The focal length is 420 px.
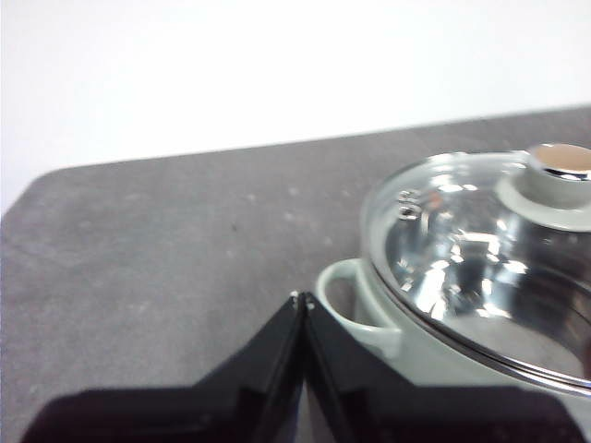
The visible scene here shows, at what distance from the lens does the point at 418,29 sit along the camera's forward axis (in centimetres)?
73.3

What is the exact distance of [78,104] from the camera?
0.71 metres

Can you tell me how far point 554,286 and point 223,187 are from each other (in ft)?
1.57

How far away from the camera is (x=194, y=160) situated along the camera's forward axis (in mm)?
763

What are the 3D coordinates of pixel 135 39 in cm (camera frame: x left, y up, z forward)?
(26.7, 29.3, 67.4)

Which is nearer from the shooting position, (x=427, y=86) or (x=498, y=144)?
(x=498, y=144)

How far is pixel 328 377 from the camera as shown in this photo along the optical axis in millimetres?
82

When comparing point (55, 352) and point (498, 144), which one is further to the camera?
point (498, 144)

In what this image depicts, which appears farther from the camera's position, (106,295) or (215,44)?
(215,44)

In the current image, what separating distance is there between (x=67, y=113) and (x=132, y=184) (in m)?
0.17

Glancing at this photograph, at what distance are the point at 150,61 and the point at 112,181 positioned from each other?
8.25 inches

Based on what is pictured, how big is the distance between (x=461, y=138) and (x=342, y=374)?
746 millimetres

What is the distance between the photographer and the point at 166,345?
1.317 feet

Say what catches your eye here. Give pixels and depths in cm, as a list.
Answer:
- worktop (167, 250): 53.3 cm

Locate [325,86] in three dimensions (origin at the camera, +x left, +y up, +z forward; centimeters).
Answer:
(-4.2, 24.8, 76.5)

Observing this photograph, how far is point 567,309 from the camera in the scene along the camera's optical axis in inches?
13.37

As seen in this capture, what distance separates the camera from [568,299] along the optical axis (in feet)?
1.10

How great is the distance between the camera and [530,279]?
34.3 cm
